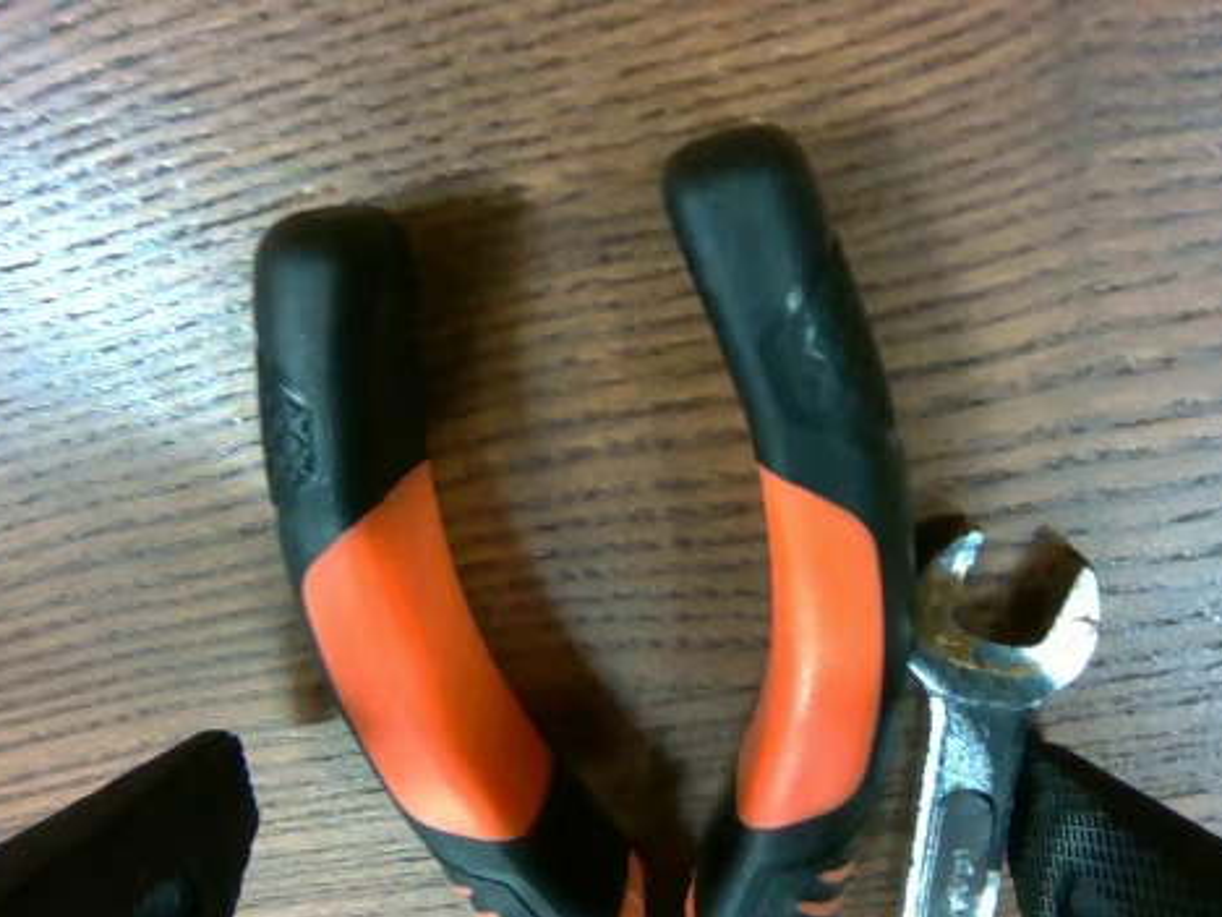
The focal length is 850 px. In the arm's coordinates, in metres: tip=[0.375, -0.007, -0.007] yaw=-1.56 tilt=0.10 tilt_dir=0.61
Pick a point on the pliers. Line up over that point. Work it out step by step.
Pliers: at (533, 850)
Where the gripper would land: (628, 743)
Offset right in the picture: about -0.009 m
Offset up in the picture: about -0.001 m
Picture right, in the arm's axes = (cos(yaw), sin(yaw)) = (cos(-1.56), sin(-1.56)) = (0.011, -1.000)
Picture up, in the arm's axes = (-sin(yaw), cos(yaw)) = (1.000, 0.011)
Move = offset right * picture right + offset up * picture up = -0.009 * (0.011, -1.000) + (-0.001) * (1.000, 0.011) = (-0.001, 0.009) m
Goal = tip + move = (0.375, -0.007) + (-0.001, 0.009) = (0.374, 0.002) m
Distance to move = sqrt((-0.001)^2 + 0.009^2) = 0.009 m
Already lined up (within 0.02 m)? 0.009 < 0.02, so yes
